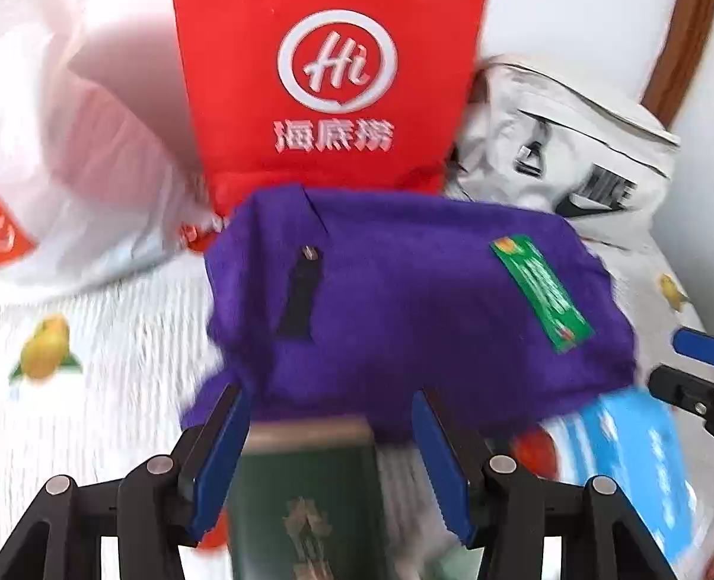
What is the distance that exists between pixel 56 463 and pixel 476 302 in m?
0.369

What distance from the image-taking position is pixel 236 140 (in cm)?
26.7

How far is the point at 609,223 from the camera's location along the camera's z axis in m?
0.363

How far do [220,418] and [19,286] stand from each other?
11.12 inches

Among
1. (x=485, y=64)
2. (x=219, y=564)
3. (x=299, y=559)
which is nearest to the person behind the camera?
(x=299, y=559)

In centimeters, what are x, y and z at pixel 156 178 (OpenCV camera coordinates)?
(-16.1, -9.3, 25.4)

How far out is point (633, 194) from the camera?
34.0cm

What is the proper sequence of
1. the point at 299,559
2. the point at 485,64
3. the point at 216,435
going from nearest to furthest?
the point at 216,435 < the point at 299,559 < the point at 485,64

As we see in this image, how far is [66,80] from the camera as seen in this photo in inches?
5.47

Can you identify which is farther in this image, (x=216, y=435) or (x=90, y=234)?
(x=90, y=234)

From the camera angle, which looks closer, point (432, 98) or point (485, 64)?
point (432, 98)

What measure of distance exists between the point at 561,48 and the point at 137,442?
0.641 m

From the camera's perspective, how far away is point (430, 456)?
0.091 meters

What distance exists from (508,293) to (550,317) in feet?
0.153

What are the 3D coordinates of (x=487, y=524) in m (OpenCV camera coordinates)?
(0.029, 0.049, 0.062)

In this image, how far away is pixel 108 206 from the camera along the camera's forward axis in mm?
209

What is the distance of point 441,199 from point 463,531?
308 mm

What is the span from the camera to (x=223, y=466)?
0.082m

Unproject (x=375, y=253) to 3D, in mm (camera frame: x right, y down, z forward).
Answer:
(16, -32, 322)

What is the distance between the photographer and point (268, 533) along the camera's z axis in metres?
0.139

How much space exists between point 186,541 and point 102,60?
400 mm

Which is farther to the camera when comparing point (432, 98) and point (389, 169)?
point (389, 169)

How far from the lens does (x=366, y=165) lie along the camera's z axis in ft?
1.014
